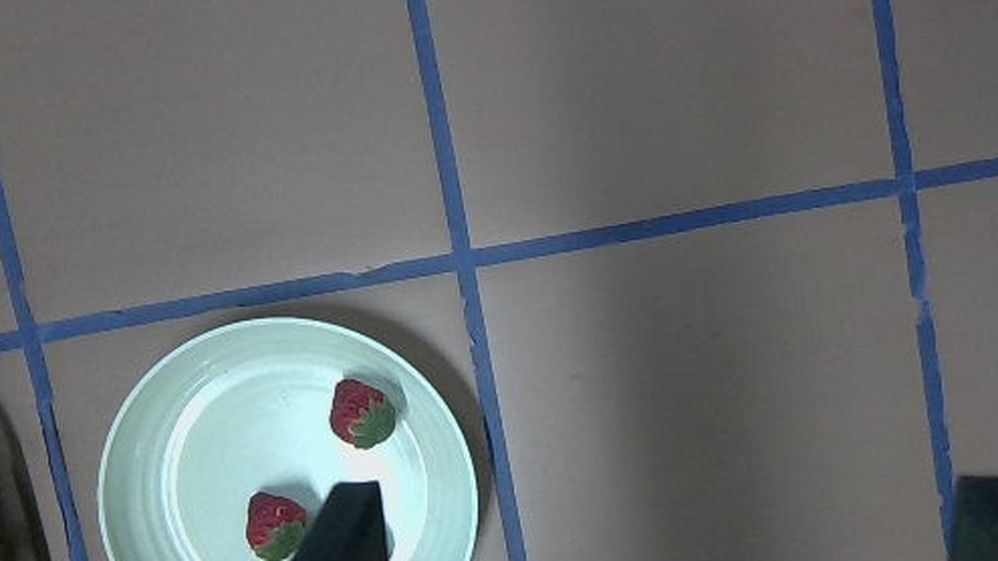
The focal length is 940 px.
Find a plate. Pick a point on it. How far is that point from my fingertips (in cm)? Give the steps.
Where the fingertips would meet: pixel (667, 506), depth ≈ 15.9 cm
Plate: pixel (226, 420), depth ≈ 50.6 cm
Ahead = object depth − fingertip depth = 50.6 − 15.9 = 34.7 cm
Right of the fingertips ≈ -21.1 cm
Down from the fingertips ≈ 3.9 cm
Straight-line distance = √(ahead² + right² + down²) = √(34.7² + (-21.1)² + 3.9²) = 40.8 cm
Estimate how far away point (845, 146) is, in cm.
49.6
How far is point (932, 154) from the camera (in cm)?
49.6
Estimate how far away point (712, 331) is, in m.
0.505
